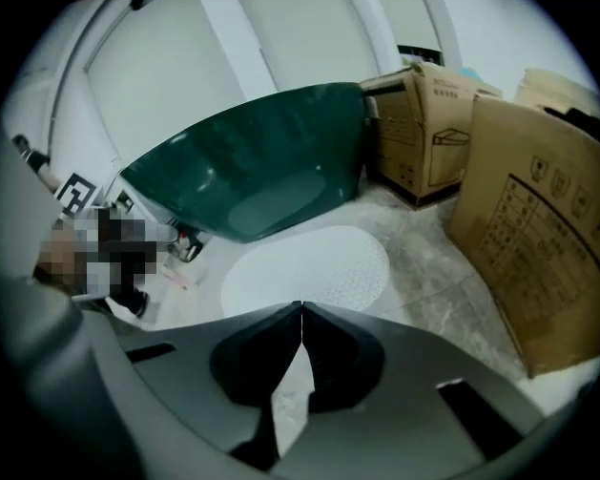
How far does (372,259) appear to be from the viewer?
1.599ft

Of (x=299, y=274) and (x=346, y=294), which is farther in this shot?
(x=299, y=274)

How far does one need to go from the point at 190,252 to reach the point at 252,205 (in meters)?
0.672

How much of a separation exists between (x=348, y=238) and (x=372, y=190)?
0.397 metres

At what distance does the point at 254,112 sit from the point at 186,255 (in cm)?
96.9

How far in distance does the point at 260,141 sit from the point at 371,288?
0.607m

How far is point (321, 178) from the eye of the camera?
59.2 centimetres

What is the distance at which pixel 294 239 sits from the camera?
2.257 feet

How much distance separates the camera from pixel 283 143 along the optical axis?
1.456 ft

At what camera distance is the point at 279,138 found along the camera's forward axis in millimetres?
429

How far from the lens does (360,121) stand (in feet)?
1.500

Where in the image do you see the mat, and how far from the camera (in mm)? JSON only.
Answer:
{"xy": [310, 265], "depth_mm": 556}

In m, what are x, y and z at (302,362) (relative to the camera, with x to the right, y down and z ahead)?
(0.007, 0.345, 0.342)

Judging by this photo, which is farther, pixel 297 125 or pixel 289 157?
pixel 289 157

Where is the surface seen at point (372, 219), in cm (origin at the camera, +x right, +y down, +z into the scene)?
(33.0, -8.9, 60.9)

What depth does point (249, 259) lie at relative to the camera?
69.2cm

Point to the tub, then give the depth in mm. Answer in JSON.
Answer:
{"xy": [252, 165], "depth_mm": 472}

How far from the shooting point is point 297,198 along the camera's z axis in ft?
2.069

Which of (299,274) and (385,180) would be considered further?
(385,180)
